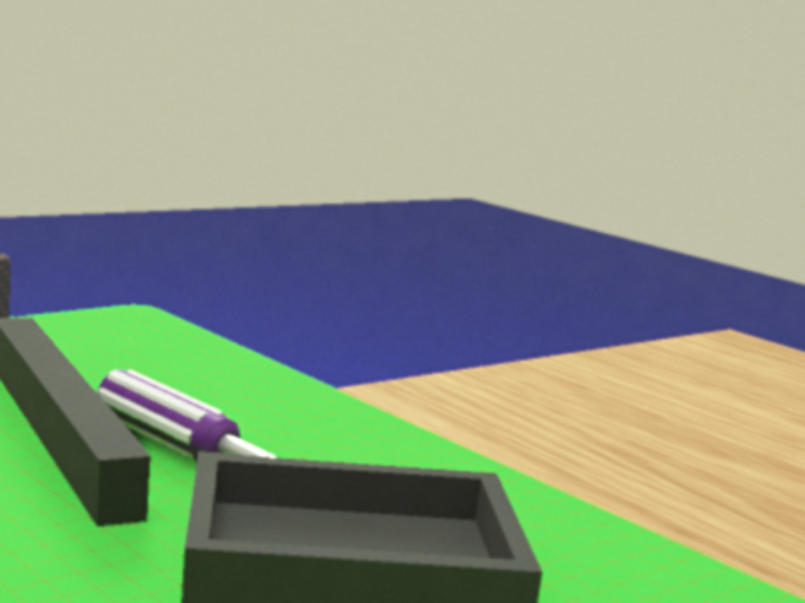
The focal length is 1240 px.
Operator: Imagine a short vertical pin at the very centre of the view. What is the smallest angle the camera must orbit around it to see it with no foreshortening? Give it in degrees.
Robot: 13
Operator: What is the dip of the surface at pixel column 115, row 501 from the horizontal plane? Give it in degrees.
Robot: 90
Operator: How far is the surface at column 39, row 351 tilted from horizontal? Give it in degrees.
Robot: 0
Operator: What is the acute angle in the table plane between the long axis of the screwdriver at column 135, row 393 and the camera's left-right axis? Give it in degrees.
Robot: 42
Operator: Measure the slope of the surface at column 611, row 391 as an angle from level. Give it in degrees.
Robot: 0
